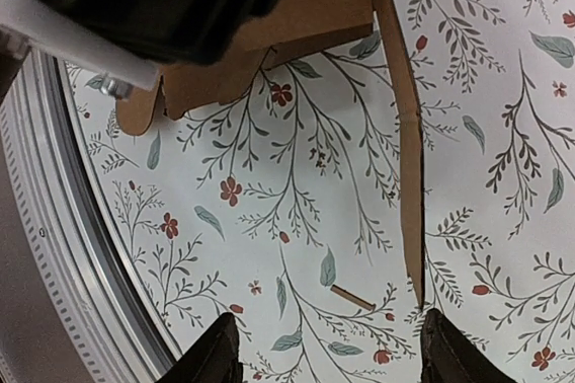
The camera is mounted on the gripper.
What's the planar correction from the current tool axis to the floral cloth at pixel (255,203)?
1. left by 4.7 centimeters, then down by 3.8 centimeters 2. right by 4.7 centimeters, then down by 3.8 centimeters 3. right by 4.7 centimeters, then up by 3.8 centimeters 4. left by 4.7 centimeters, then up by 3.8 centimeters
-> 1
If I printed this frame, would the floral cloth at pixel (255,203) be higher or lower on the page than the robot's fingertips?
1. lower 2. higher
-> 2
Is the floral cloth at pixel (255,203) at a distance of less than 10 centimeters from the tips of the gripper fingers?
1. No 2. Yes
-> 1
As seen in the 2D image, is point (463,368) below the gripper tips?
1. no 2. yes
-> 2
